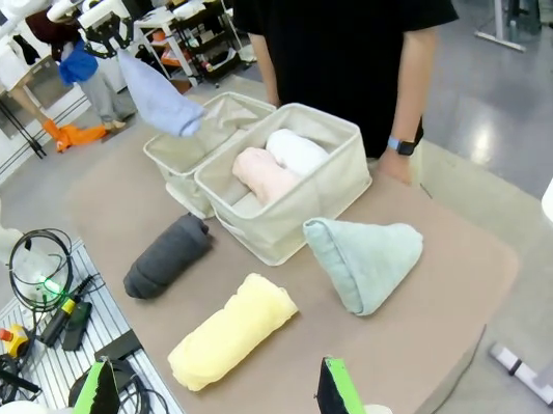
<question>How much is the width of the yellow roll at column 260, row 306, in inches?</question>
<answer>Approximately 3.3 inches.</answer>
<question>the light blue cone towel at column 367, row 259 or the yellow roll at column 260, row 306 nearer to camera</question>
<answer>That's the light blue cone towel.</answer>
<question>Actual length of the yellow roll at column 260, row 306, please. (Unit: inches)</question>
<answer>Approximately 8.6 inches.</answer>
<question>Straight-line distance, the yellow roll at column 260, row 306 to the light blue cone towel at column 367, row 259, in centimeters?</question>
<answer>That's roughly 18.4 centimeters.</answer>
